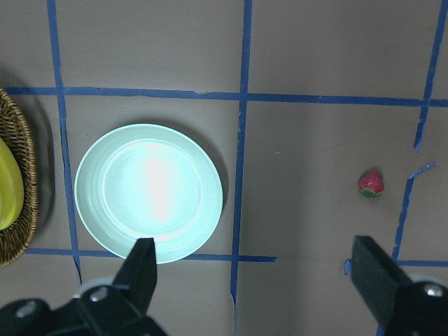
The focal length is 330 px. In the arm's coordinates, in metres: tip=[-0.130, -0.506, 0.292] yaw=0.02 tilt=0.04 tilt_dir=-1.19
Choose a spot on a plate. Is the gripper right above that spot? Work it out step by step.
Plate: at (147, 182)
Where the gripper would land: (239, 142)
Offset right in the image ≈ -0.128 m
Offset up in the image ≈ -0.052 m
Image right, in the arm's axes = (cos(yaw), sin(yaw)) = (cos(0.02), sin(0.02)) = (1.000, 0.020)
Image up, in the arm's axes = (-sin(yaw), cos(yaw)) = (-0.020, 1.000)
Move = offset right * image right + offset up * image up = -0.128 * (1.000, 0.020) + (-0.052) * (-0.020, 1.000) = (-0.127, -0.055) m
Target = tip + move = (-0.130, -0.506) + (-0.127, -0.055) = (-0.257, -0.561) m
Distance to move = sqrt((-0.127)^2 + (-0.055)^2) = 0.138 m
Lined up (within 0.02 m)? 0.138 >= 0.02, so no
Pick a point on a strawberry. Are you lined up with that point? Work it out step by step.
Strawberry: at (371, 185)
Where the gripper would land: (239, 142)
Offset right in the image ≈ 0.172 m
Offset up in the image ≈ -0.057 m
Image right, in the arm's axes = (cos(yaw), sin(yaw)) = (cos(0.02), sin(0.02)) = (1.000, 0.020)
Image up, in the arm's axes = (-sin(yaw), cos(yaw)) = (-0.020, 1.000)
Move = offset right * image right + offset up * image up = 0.172 * (1.000, 0.020) + (-0.057) * (-0.020, 1.000) = (0.173, -0.054) m
Target = tip + move = (-0.130, -0.506) + (0.173, -0.054) = (0.043, -0.560) m
Distance to move = sqrt(0.173^2 + (-0.054)^2) = 0.181 m
Lined up (within 0.02 m)? 0.181 >= 0.02, so no
